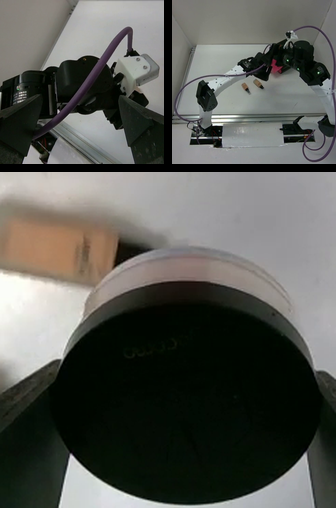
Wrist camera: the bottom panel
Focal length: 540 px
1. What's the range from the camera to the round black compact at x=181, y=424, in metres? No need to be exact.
Estimated at 0.12 m.
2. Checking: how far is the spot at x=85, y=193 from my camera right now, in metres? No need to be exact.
Roughly 0.29 m.
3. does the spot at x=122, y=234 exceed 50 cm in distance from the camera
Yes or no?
no
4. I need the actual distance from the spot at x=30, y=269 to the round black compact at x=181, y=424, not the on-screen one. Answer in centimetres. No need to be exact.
That's roughly 18 cm.
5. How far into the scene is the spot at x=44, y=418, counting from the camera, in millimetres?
Roughly 123 mm from the viewpoint.
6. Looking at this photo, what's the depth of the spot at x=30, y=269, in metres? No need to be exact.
0.27 m or so.
